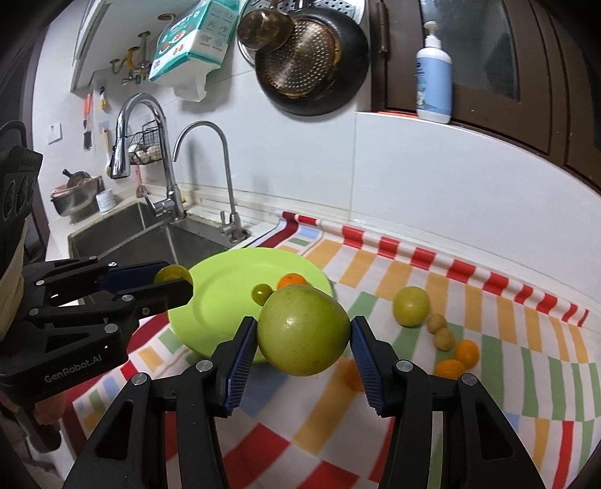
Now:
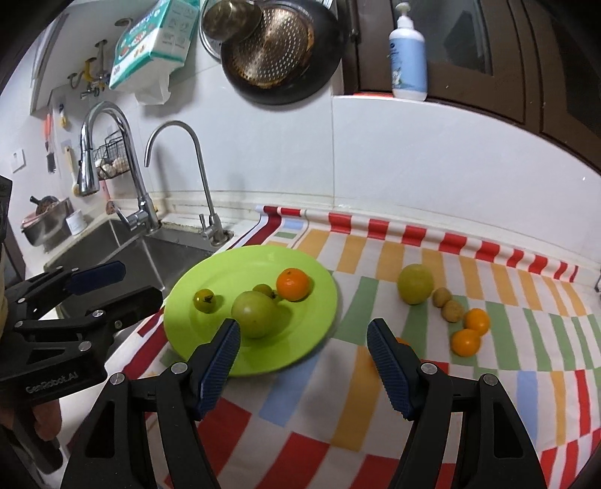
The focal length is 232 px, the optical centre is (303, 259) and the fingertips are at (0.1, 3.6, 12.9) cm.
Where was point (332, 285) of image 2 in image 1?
[330, 295]
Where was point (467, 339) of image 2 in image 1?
[450, 369]
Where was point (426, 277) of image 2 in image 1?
[421, 300]
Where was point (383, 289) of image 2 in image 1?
[380, 307]
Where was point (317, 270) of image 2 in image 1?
[318, 279]
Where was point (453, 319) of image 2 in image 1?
[442, 347]
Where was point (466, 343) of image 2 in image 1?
[446, 372]
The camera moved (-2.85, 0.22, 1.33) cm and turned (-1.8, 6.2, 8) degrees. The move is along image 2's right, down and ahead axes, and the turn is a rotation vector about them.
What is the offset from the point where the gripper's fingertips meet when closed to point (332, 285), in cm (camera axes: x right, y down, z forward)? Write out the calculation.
Same point in image 1: (330, 295)
Lens distortion: small
With the camera's turn undone = (330, 295) rotated by (1.8, -6.2, -8) degrees = (309, 285)
Shift in x = 309 - 332 = -23 px
Pixels from centre = 309 - 303 = 6 px
Depth = (focal length × move right - pixels from centre × move ahead) / shift = (232 × (-2.85) - 6 × 1.33) / (-23) = (-661.2 - 7.98) / (-23) = -669.18 / (-23) = 29.1 cm
Right of the camera = (x - centre x) × depth / focal length = (332 - 303) × 29.1 / 232 = 3.6 cm
Down from the camera = (y - centre y) × depth / focal length = (285 - 259) × 29.1 / 232 = 3.3 cm
From the fingertips = (right, down, depth) - fingertips = (3.6, 3.3, 29.1) - (0.1, 3.6, 12.9) = (3.5, -0.3, 16.2) cm
If I closed now, would that point be between the fingertips? no
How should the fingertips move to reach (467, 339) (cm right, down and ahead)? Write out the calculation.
Same point in image 1: (450, 369)
Lens distortion: too large to triangulate
Depth by eye ≈ 18.8 cm
Right of the camera ≈ 17.3 cm
Down from the camera ≈ 8.5 cm
From the fingertips = (right, down, depth) - fingertips = (17.3, 8.5, 18.8) - (0.1, 3.6, 12.9) = (17.2, 4.9, 5.9) cm
If I closed now, would that point be between the fingertips? no
